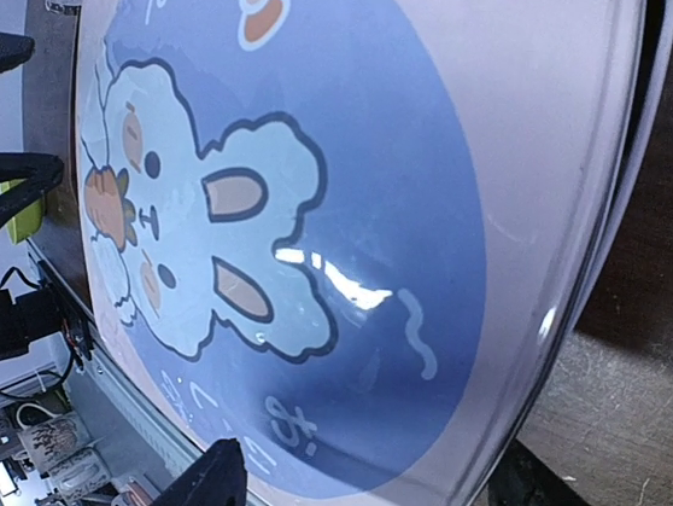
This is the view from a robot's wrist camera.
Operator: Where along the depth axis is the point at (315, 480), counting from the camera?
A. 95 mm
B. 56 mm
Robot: A
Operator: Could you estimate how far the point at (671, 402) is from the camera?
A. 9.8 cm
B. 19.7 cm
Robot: A
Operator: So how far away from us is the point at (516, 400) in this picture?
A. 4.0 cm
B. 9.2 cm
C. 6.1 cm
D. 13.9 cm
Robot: C
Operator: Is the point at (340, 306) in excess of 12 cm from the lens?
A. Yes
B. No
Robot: B
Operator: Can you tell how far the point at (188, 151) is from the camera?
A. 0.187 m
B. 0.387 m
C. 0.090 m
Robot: C
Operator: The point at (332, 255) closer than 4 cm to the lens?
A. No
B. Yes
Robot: A
